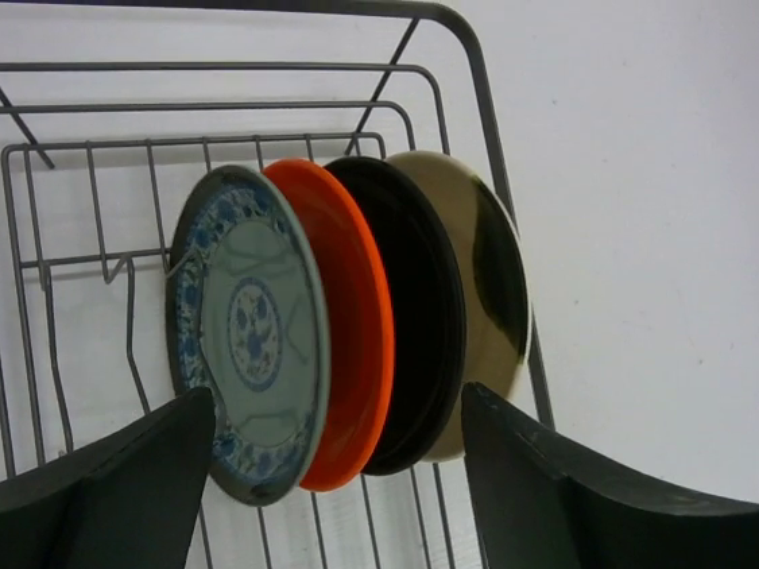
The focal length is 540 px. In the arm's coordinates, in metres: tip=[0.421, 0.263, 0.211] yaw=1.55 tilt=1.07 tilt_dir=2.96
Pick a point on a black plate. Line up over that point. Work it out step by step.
Black plate: pixel (414, 246)
Going straight down, the gripper lands at: (306, 402)
Gap right in the image ≈ 0.042 m
Gap up in the image ≈ 0.061 m
Image right, in the arm's axes = (cos(yaw), sin(yaw)) = (cos(1.55), sin(1.55)) = (0.021, 1.000)
Image up, in the arm's axes = (-sin(yaw), cos(yaw)) = (-1.000, 0.021)
Move = gap right · image right + gap up · image up = 0.042 · (0.021, 1.000) + 0.061 · (-1.000, 0.021) = (-0.060, 0.043) m
New position = tip + move = (0.421, 0.263) + (-0.060, 0.043) = (0.361, 0.306) m
Distance to move = √((-0.060)² + 0.043²) = 0.074 m
Lined up already (within 0.02 m)? 0.074 ≥ 0.02, so no
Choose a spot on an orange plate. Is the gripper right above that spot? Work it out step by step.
Orange plate: pixel (330, 216)
Going straight down, the gripper lands at: (306, 402)
Gap right in the image ≈ 0.010 m
Gap up in the image ≈ 0.071 m
Image right, in the arm's axes = (cos(yaw), sin(yaw)) = (cos(1.55), sin(1.55)) = (0.021, 1.000)
Image up, in the arm's axes = (-sin(yaw), cos(yaw)) = (-1.000, 0.021)
Move = gap right · image right + gap up · image up = 0.010 · (0.021, 1.000) + 0.071 · (-1.000, 0.021) = (-0.071, 0.011) m
New position = tip + move = (0.421, 0.263) + (-0.071, 0.011) = (0.350, 0.274) m
Distance to move = √((-0.071)² + 0.011²) = 0.072 m
Lined up (within 0.02 m)? 0.072 ≥ 0.02, so no
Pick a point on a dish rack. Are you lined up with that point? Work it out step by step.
Dish rack: pixel (372, 562)
Going straight down, the gripper lands at: (306, 402)
Gap right in the image ≈ 0.066 m
Gap up in the image ≈ -0.094 m
Image right, in the arm's axes = (cos(yaw), sin(yaw)) = (cos(1.55), sin(1.55)) = (0.021, 1.000)
Image up, in the arm's axes = (-sin(yaw), cos(yaw)) = (-1.000, 0.021)
Move = gap right · image right + gap up · image up = 0.066 · (0.021, 1.000) + (-0.094) · (-1.000, 0.021) = (0.095, 0.064) m
New position = tip + move = (0.421, 0.263) + (0.095, 0.064) = (0.516, 0.327) m
Distance to move = √(0.095² + 0.064²) = 0.115 m
Lined up (within 0.02 m)? 0.115 ≥ 0.02, so no
